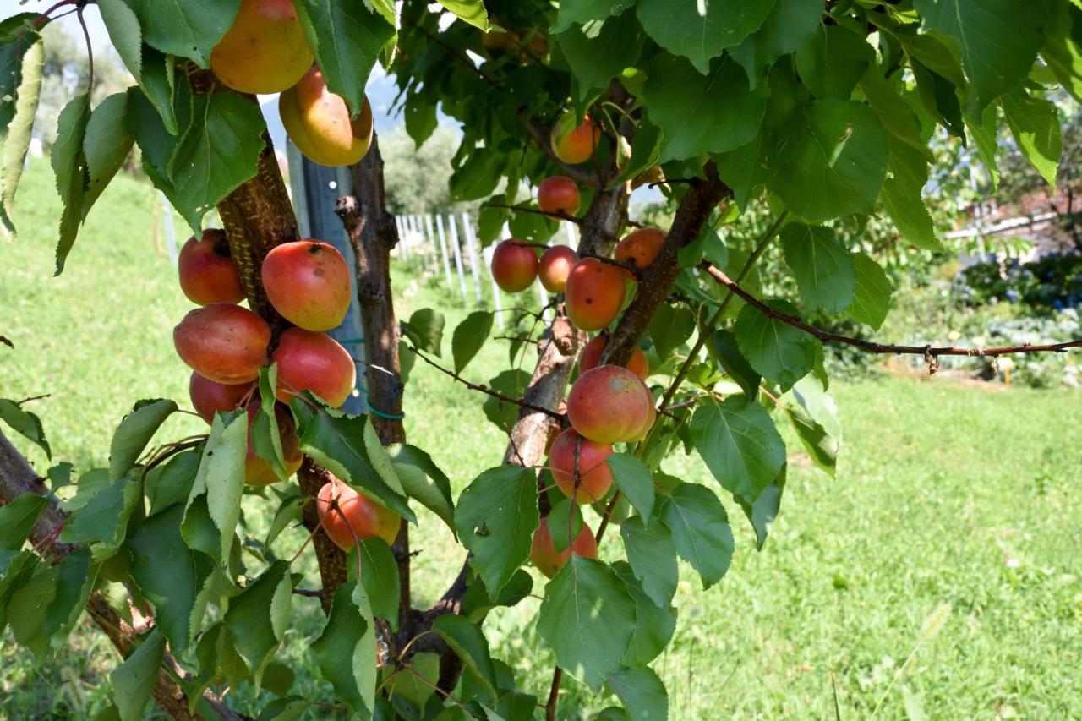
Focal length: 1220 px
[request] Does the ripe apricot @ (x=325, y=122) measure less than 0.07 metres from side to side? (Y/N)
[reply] Y
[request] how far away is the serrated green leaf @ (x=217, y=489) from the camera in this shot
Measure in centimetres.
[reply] It's roughly 60.9 centimetres from the lens.
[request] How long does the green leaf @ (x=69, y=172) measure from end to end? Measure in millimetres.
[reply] Roughly 86 millimetres at its longest.
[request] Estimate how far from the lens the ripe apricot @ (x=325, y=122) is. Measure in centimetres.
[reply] The depth is 68.4 centimetres.
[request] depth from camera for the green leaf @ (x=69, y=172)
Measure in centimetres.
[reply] Around 60.0 centimetres.
